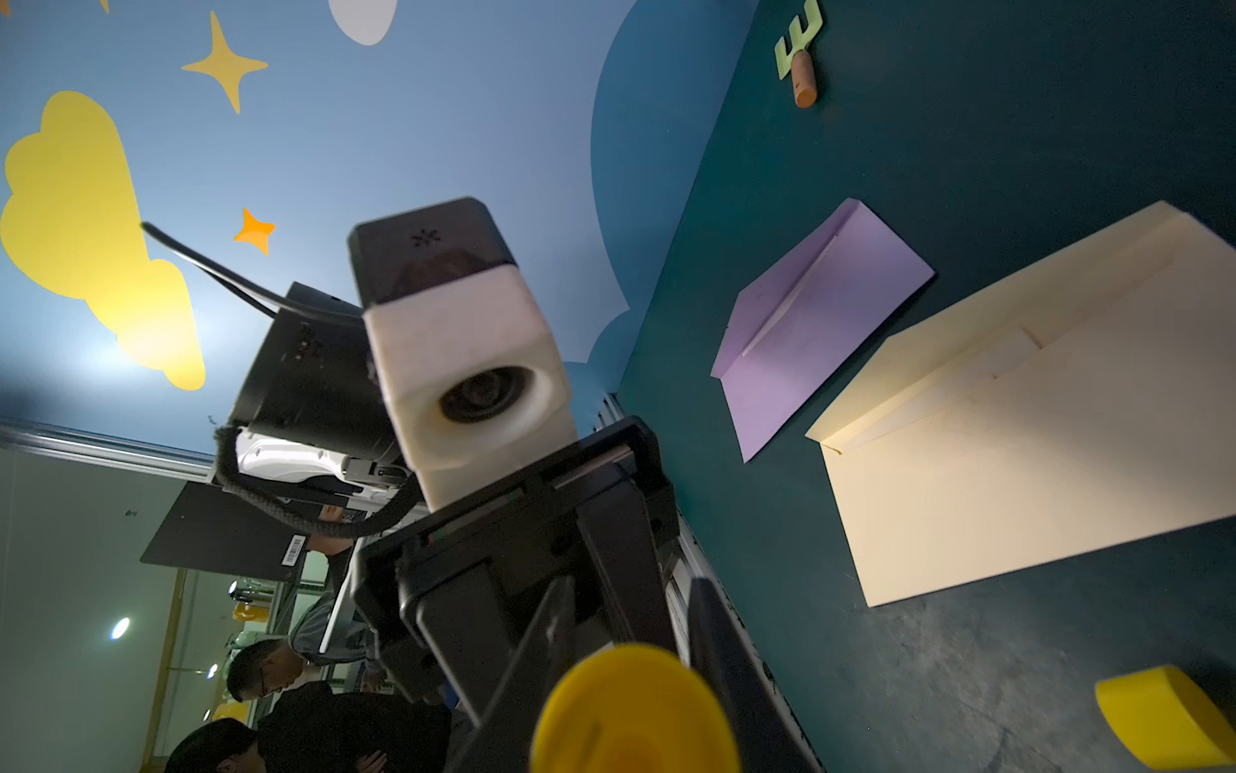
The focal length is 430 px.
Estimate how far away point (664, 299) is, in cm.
71.5
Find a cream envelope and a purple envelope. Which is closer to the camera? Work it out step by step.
Cream envelope: pixel (1006, 457), depth ≈ 23.1 cm
Purple envelope: pixel (813, 307), depth ≈ 39.5 cm
Depths: 23.1 < 39.5
Closer: cream envelope
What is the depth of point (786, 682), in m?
0.317
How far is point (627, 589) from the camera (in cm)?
11.8
